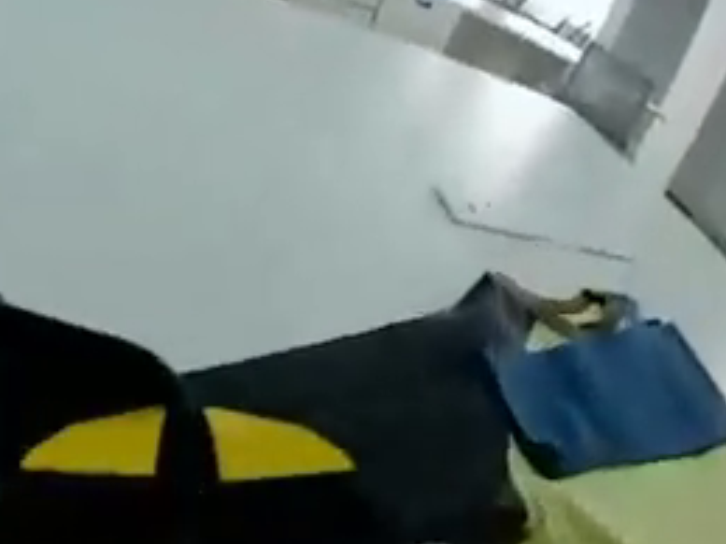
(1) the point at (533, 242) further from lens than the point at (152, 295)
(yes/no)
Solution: yes
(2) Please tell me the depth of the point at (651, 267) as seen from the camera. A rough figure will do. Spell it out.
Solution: sixty-seven centimetres
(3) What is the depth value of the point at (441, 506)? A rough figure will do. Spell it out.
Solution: twenty-five centimetres
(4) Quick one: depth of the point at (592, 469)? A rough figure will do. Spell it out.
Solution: thirty-one centimetres
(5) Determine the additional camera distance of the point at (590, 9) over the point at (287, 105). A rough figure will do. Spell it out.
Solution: four hundred forty-six centimetres
